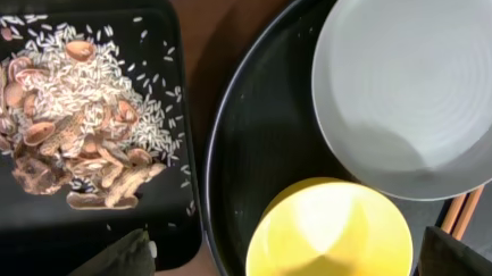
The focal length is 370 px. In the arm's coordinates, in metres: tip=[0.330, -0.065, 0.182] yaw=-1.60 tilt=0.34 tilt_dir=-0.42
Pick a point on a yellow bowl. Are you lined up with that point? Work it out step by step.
Yellow bowl: pixel (330, 249)
Where the gripper would land: (254, 127)
Gap right in the picture ≈ 0.062 m
Gap up in the picture ≈ -0.103 m
Picture right, in the arm's axes = (cos(yaw), sin(yaw)) = (cos(-1.60), sin(-1.60)) = (-0.029, -1.000)
Picture up, in the arm's axes = (-sin(yaw), cos(yaw)) = (1.000, -0.029)
Move = gap right × picture right + gap up × picture up = 0.062 × (-0.029, -1.000) + (-0.103) × (1.000, -0.029) = (-0.105, -0.059) m
Target = tip + move = (0.330, -0.065) + (-0.105, -0.059) = (0.225, -0.124) m
Length of the move = √((-0.105)² + (-0.059)²) = 0.120 m
Lined up (within 0.02 m)? 0.120 ≥ 0.02, so no
